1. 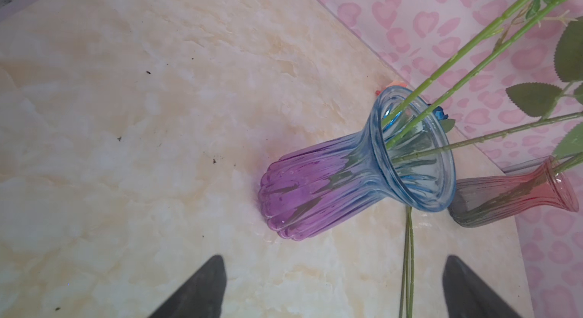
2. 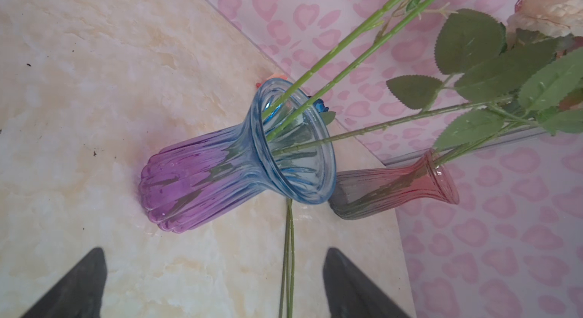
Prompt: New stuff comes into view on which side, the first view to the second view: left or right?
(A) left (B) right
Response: B

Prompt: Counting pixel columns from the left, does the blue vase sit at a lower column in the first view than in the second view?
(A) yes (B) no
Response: B

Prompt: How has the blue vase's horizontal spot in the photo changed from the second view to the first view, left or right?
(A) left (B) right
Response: B

